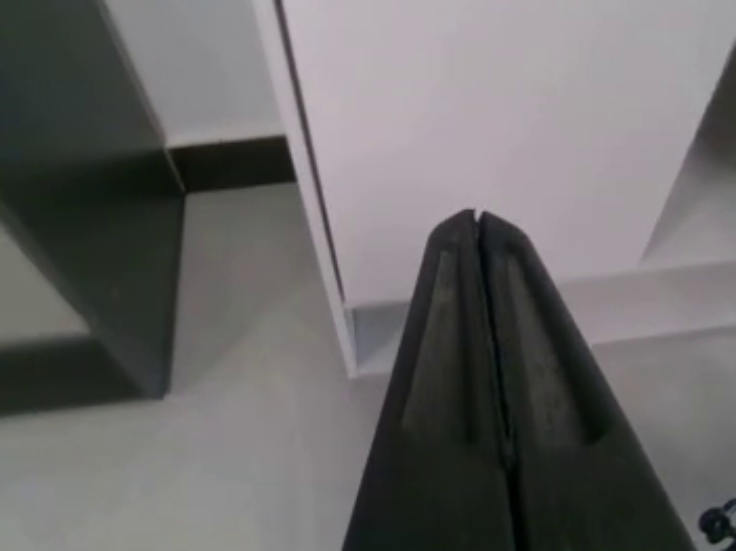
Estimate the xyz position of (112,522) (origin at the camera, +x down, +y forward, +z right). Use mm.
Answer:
(179, 510, -184)

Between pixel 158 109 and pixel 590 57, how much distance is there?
1.337 feet

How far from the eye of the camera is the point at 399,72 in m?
0.30

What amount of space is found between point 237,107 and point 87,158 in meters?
0.17

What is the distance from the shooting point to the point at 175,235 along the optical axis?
2.072ft

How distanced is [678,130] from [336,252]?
0.20 m

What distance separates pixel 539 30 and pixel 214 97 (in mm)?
370

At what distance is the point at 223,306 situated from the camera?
23.80 inches

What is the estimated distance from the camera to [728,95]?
532 mm

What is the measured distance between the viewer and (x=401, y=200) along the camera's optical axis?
14.55 inches

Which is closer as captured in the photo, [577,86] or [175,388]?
[577,86]

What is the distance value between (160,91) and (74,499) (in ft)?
1.07

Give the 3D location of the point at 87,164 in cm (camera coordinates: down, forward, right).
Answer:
(-7.3, 45.8, -18.2)

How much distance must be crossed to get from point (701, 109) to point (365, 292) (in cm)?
22.5

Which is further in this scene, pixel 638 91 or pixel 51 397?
pixel 51 397

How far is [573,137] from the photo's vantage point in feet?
1.12

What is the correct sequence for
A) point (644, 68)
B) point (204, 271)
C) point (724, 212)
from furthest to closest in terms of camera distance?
point (204, 271)
point (724, 212)
point (644, 68)

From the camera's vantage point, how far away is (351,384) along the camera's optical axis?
1.823 feet

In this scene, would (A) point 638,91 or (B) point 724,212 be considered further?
(B) point 724,212

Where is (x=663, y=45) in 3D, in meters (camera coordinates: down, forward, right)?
(-0.103, 0.294, 0.132)

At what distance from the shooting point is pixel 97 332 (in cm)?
45.7

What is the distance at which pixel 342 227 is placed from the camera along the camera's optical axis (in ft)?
1.26

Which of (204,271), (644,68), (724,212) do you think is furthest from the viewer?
(204,271)
